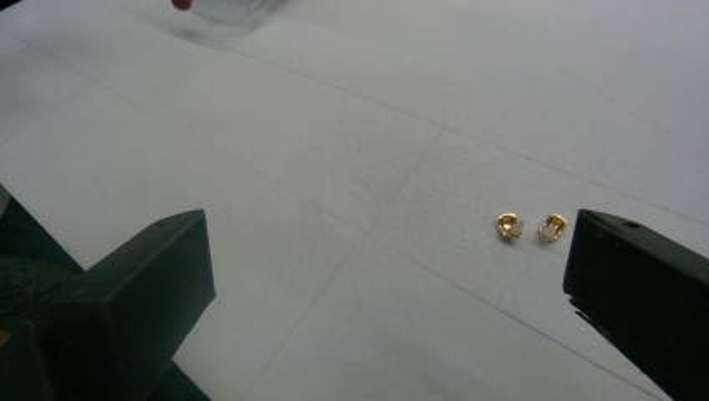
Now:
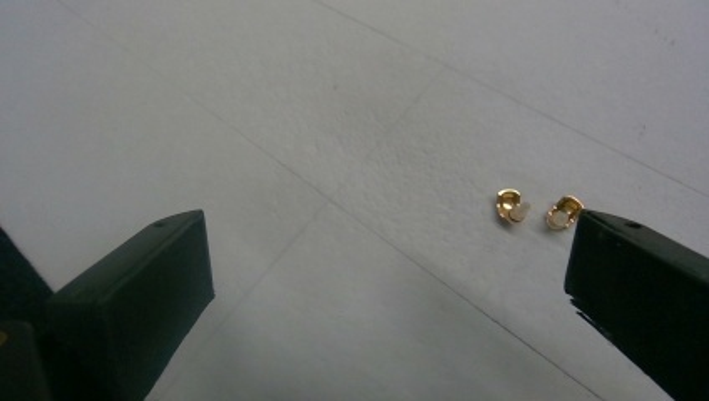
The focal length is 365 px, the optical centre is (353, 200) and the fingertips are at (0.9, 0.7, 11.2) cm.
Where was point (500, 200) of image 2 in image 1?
[500, 222]
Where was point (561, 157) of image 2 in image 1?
[543, 187]
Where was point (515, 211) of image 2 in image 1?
[514, 228]
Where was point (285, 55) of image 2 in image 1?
[316, 128]
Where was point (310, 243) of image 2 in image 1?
[353, 269]
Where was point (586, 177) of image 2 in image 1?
[565, 201]
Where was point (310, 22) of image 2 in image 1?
[333, 102]
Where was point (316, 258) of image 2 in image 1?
[359, 280]
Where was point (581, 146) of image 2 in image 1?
[557, 177]
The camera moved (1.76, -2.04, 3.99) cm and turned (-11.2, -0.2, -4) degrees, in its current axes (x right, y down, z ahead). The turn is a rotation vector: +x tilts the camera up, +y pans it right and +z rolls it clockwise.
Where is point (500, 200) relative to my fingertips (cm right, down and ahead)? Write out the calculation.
Same point in image 1: (500, 222)
Lens distortion: small
Without the rotation = (500, 222) rotated by (11.2, 0.2, 4) degrees = (503, 161)
Disparity in y = 161 − 200 = -39 px
Pixels from centre = 161 − 200 = -39 px
Depth = (focal length × move down − pixels from centre × move ahead) / disparity = (365 × (-2.04) − (-39) × 3.99) / (-39) = (-744.6 − (-155.61)) / (-39) = -588.99 / (-39) = 15.1 cm
Right of the camera = (x − centre x) × depth / focal length = (500 − 353) × 15.1 / 365 = 6.1 cm
Down from the camera = (y − centre y) × depth / focal length = (200 − 200) × 15.1 / 365 = 0.0 cm
Offset = (right, down, depth) − fingertips = (6.1, 0.0, 15.1) − (0.9, 0.7, 11.2) = (5.2, -0.7, 3.9) cm
Is that point where the fingertips would close? no
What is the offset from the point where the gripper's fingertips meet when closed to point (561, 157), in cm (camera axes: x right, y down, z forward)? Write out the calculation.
Same point in image 1: (543, 187)
Lens distortion: small
Without the rotation = (543, 187) rotated by (11.2, 0.2, 4) degrees = (552, 128)
Disparity in y = 128 − 157 = -29 px
Pixels from centre = 128 − 200 = -72 px
Depth = (focal length × move down − pixels from centre × move ahead) / disparity = (365 × (-2.04) − (-72) × 3.99) / (-29) = (-744.6 − (-287.28)) / (-29) = -457.32 / (-29) = 15.8 cm
Right of the camera = (x − centre x) × depth / focal length = (561 − 353) × 15.8 / 365 = 9.0 cm
Down from the camera = (y − centre y) × depth / focal length = (157 − 200) × 15.8 / 365 = -1.9 cm
Offset = (right, down, depth) − fingertips = (9.0, -1.9, 15.8) − (0.9, 0.7, 11.2) = (8.1, -2.6, 4.6) cm
Is that point where the fingertips would close? no
